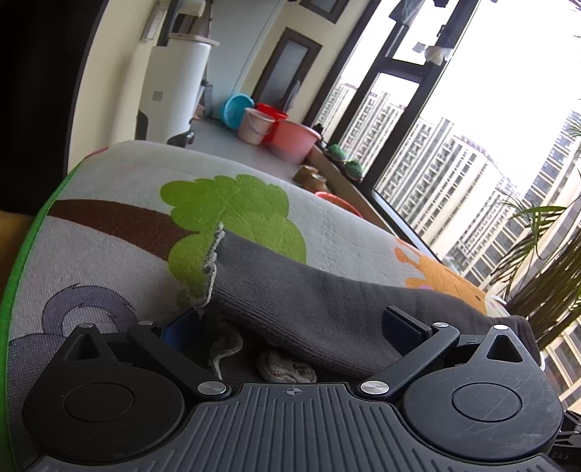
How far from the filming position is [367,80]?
1.97 m

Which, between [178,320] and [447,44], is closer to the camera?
[178,320]

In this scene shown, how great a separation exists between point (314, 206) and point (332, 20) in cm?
282.7

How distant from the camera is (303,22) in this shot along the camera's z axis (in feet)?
6.82

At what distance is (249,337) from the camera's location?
12.9 cm

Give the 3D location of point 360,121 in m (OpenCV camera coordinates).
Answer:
(0.571, -0.946, 2.093)

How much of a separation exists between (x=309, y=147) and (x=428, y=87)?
1.12 meters

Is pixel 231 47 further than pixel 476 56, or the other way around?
pixel 231 47

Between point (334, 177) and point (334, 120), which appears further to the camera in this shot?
point (334, 120)

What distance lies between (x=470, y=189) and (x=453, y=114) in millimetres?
483

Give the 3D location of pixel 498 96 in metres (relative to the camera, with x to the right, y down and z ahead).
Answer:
(1.136, -0.769, 1.040)

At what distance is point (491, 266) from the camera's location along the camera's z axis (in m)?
1.10

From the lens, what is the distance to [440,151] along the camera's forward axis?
1414mm

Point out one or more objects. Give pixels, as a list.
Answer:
- mat (233, 207)

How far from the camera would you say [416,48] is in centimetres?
136.1

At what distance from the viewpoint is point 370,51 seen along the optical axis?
77.85 inches

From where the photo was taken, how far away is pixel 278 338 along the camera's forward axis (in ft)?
0.40

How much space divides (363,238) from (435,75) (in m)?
1.71
